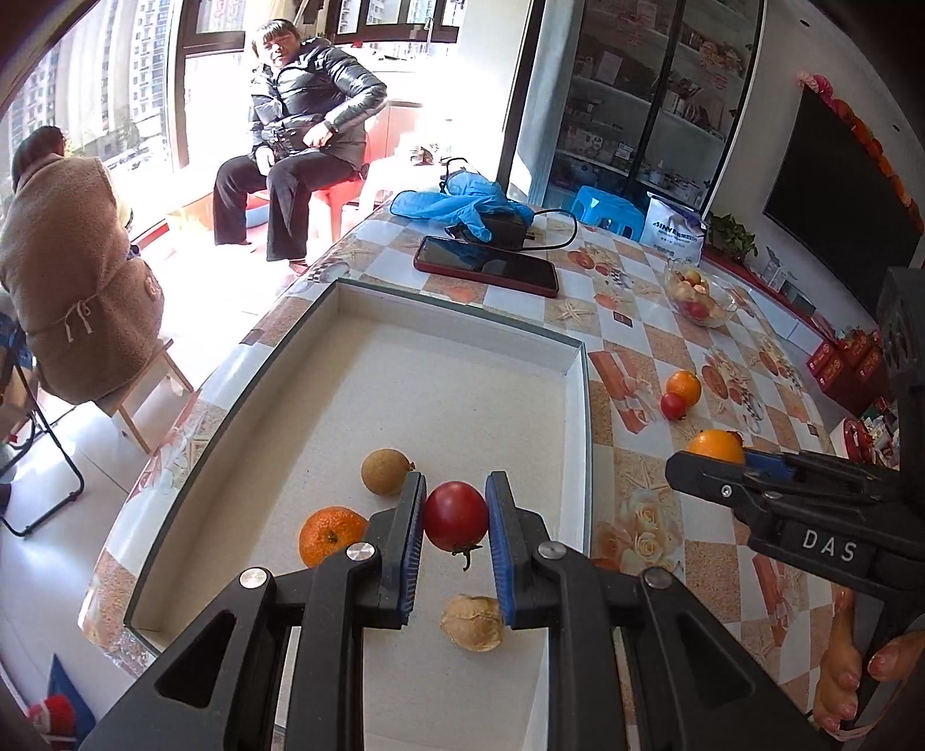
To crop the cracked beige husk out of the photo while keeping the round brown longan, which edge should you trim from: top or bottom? bottom
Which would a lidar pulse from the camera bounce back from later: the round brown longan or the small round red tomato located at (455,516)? the round brown longan
